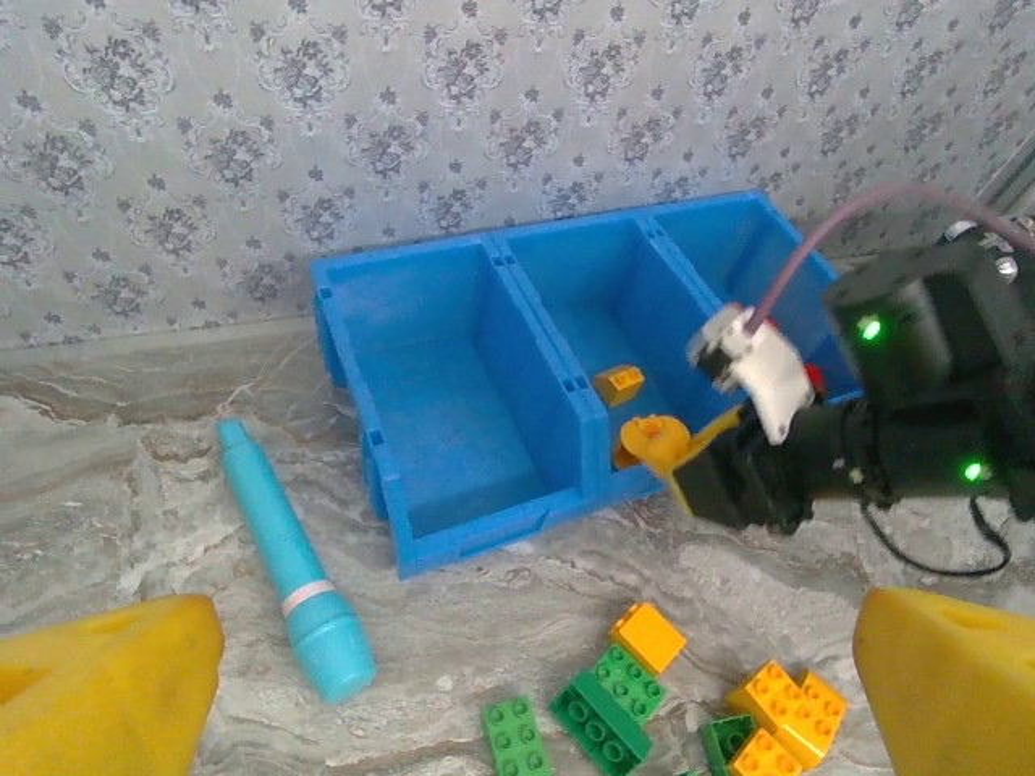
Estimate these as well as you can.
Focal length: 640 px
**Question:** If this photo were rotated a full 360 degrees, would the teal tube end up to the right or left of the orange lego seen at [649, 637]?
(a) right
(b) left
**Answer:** b

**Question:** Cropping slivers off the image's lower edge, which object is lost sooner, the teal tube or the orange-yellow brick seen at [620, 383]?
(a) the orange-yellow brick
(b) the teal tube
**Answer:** b

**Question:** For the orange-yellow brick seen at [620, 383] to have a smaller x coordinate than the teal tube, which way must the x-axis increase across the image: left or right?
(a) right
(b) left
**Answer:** b

